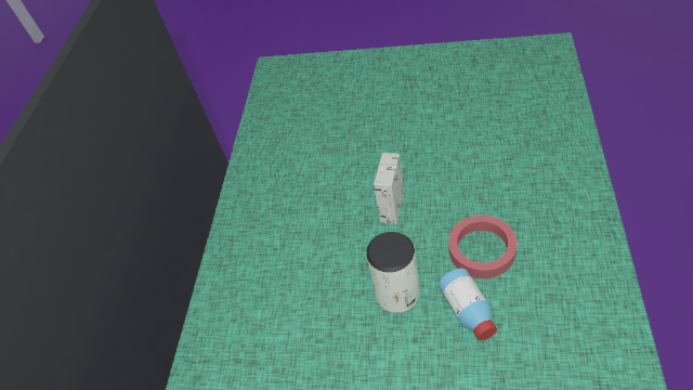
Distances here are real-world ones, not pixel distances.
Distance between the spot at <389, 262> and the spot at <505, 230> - 22.6 cm
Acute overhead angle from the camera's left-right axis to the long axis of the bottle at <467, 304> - 68°
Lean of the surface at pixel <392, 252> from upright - 90°
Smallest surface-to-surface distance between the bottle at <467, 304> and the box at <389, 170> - 14.7 cm
